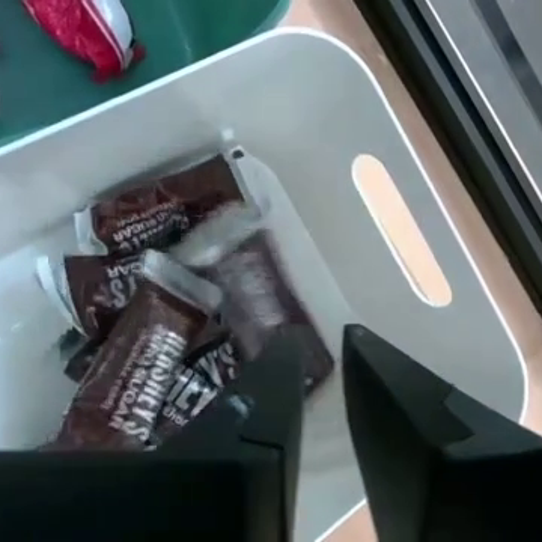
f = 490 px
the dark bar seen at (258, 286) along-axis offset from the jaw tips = 8.4 cm
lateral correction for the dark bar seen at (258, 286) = left
